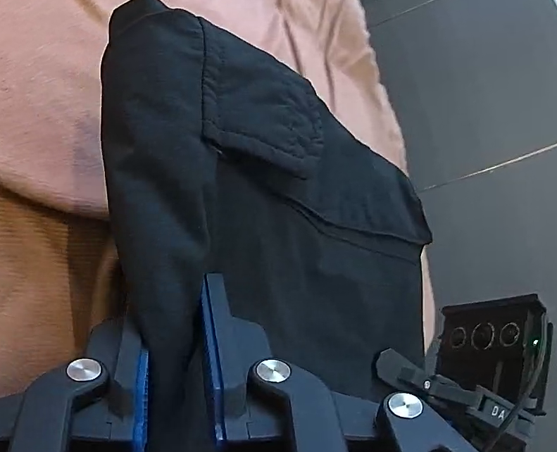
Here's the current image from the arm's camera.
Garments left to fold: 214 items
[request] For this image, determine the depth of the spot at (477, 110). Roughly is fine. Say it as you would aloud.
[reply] One hundred forty-three centimetres.
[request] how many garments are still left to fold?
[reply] There are 214 items left to fold.
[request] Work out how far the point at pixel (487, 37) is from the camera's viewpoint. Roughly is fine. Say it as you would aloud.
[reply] One hundred thirty-nine centimetres.
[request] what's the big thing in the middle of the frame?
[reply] a piece of black clothing
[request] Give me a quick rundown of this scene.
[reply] A dark garment is bunched up near the gripper fingers at the bottom of the view. Pinkish-brown fabric lies behind it on the left, and a plain gray surface with thin light lines fills the upper right.
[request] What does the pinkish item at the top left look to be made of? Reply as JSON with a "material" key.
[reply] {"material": "fabric"}
